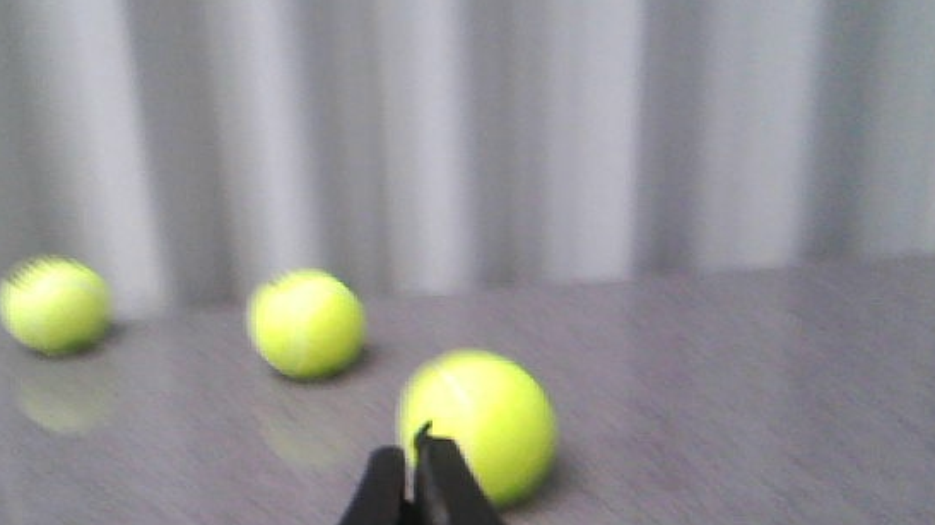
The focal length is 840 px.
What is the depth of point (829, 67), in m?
0.656
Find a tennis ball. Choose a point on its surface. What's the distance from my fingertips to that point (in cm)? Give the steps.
Where the fingertips would meet: at (421, 505), depth ≈ 11.7 cm
Tennis ball: at (479, 397), depth ≈ 35.4 cm
Forward = object depth - fingertip depth = 35.4 - 11.7 = 23.7 cm
Right of the fingertips ≈ 3.1 cm
Down from the fingertips ≈ 2.0 cm
Distance = √(forward² + right² + down²) = √(23.7² + 3.1² + 2.0²) = 24.0 cm
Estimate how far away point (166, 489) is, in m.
0.414
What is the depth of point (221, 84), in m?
0.664
